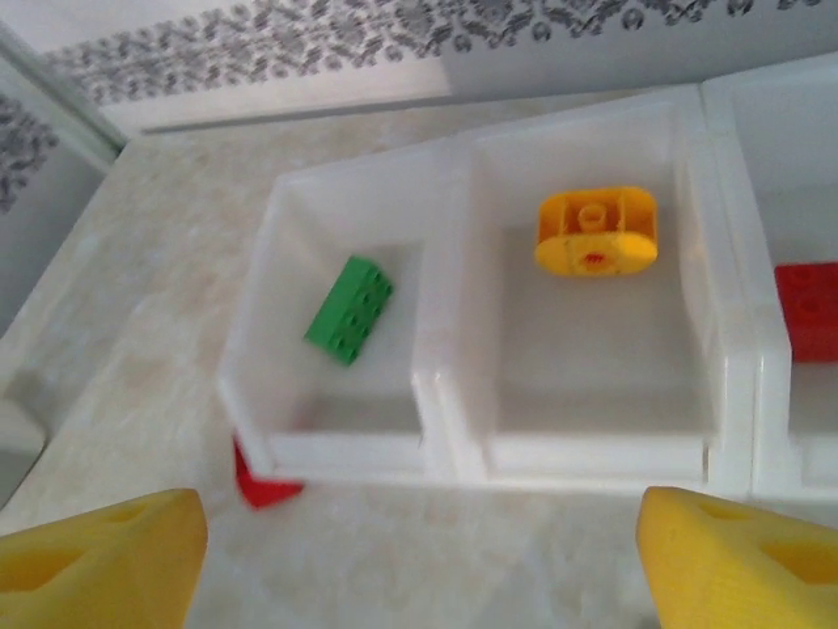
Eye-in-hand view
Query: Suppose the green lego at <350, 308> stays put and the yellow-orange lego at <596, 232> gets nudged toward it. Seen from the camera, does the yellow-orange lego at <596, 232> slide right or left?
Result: Left.
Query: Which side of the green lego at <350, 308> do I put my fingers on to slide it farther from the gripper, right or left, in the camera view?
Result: Right.
